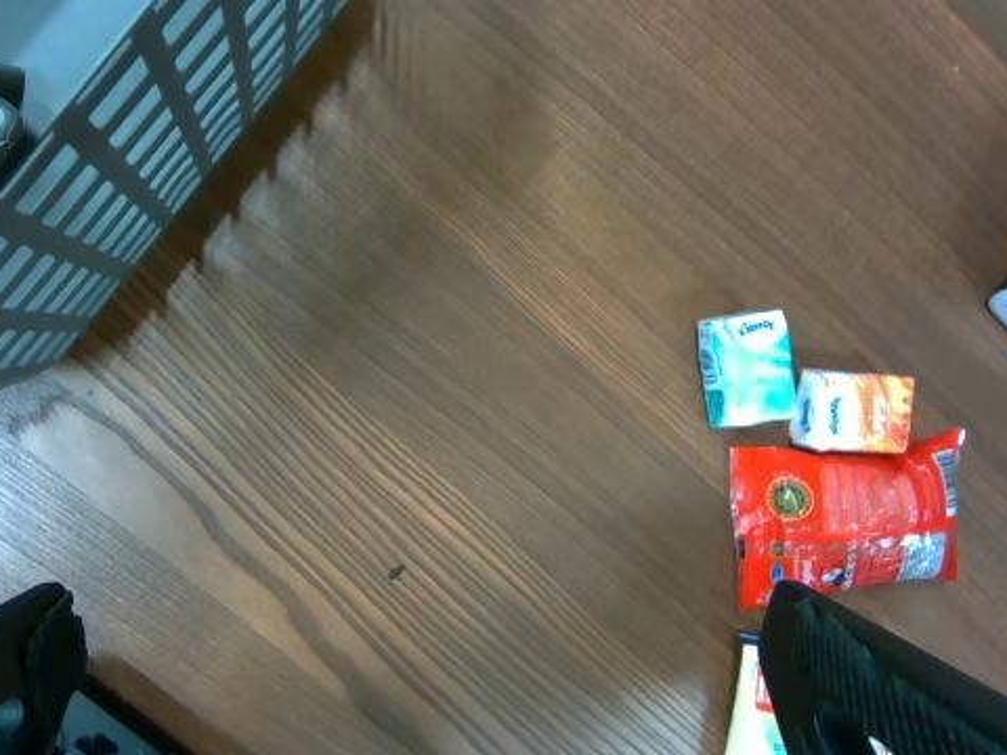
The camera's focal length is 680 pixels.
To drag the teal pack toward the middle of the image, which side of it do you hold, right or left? left
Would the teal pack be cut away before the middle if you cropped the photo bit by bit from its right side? yes
